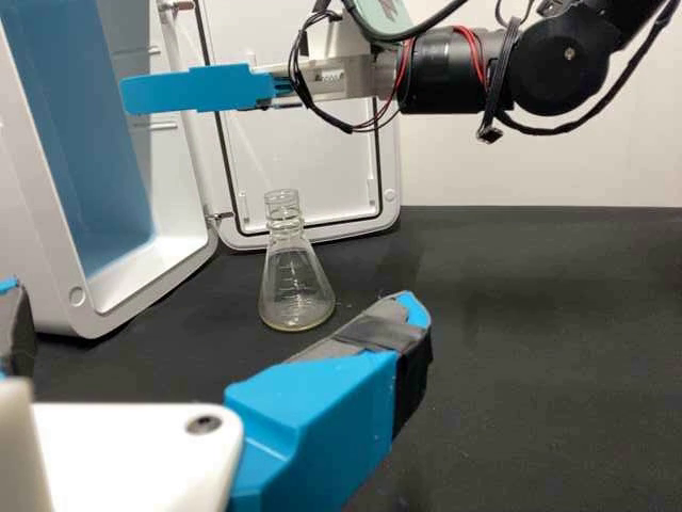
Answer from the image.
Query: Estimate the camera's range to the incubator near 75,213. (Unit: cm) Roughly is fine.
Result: ~69 centimeters.
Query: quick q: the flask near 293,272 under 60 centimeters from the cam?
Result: Yes.
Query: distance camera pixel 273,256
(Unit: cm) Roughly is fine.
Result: ~47 centimeters.
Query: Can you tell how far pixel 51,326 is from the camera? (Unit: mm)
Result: ~476 millimeters.
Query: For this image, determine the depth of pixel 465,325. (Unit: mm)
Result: ~461 millimeters.
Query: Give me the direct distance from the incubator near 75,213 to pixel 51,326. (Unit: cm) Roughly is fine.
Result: ~27 centimeters.
